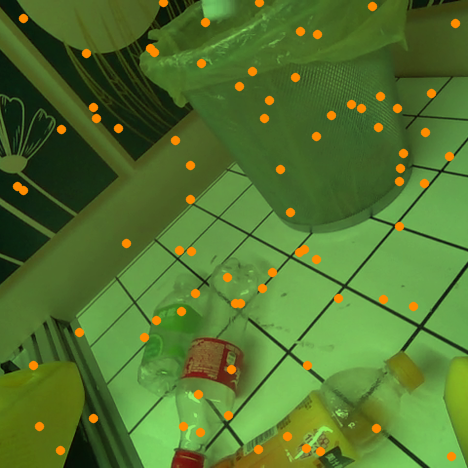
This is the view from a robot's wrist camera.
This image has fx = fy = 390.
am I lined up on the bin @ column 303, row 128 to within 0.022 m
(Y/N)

N

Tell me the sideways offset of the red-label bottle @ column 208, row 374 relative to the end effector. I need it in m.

The side-to-side move that centers the gripper on the red-label bottle @ column 208, row 374 is 0.049 m left.

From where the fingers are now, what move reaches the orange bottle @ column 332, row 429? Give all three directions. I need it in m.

For the jaws to reach the orange bottle @ column 332, row 429, they need to travel 0.057 m right, 0.187 m down and 0.127 m forward.

